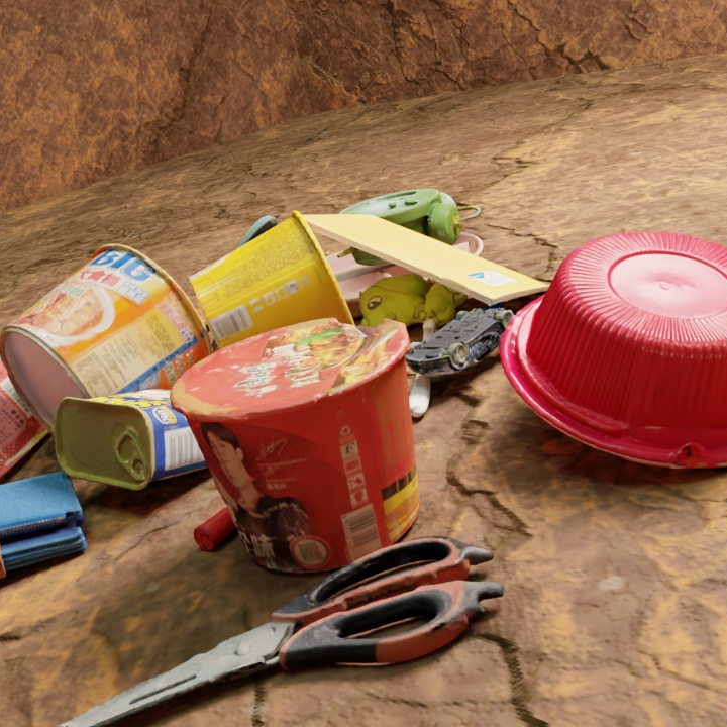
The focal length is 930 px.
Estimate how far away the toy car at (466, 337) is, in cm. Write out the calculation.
Edges: (418, 374), (507, 308)
Actual span ≈ 8.6 cm
Span in the image = √((507 - 418)² + (374 - 308)²) = 111 px
Distance from the camera = focal length · actual span / span in the image = 930 · 8.6 / 111 = 72.1 cm
